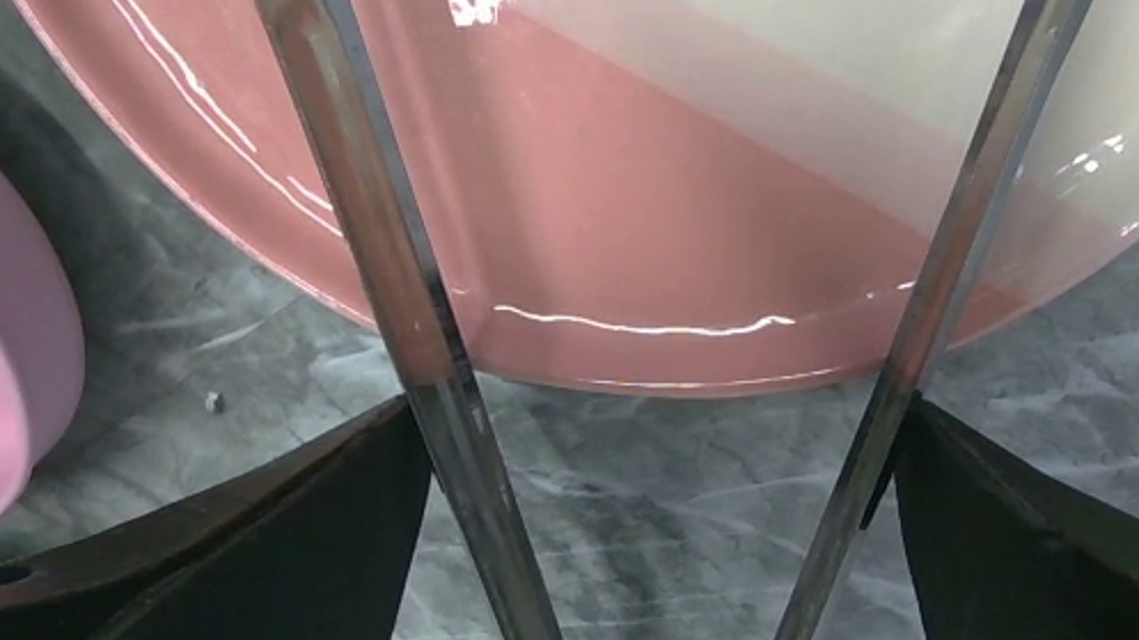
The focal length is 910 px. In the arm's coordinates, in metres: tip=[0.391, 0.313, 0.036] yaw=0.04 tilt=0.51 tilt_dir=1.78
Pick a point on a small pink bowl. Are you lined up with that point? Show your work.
Small pink bowl: at (12, 349)
Where the gripper would land: (661, 400)
Offset right in the image: about -0.103 m
Offset up in the image: about 0.013 m
Image right, in the arm's axes = (cos(yaw), sin(yaw)) = (cos(0.04), sin(0.04)) = (0.999, 0.040)
Image up, in the arm's axes = (-sin(yaw), cos(yaw)) = (-0.040, 0.999)
Move = offset right * image right + offset up * image up = -0.103 * (0.999, 0.040) + 0.013 * (-0.040, 0.999) = (-0.103, 0.009) m
Target = tip + move = (0.391, 0.313) + (-0.103, 0.009) = (0.288, 0.322) m
Distance to move = sqrt((-0.103)^2 + 0.009^2) = 0.103 m
Lined up (within 0.02 m)? 0.103 >= 0.02, so no
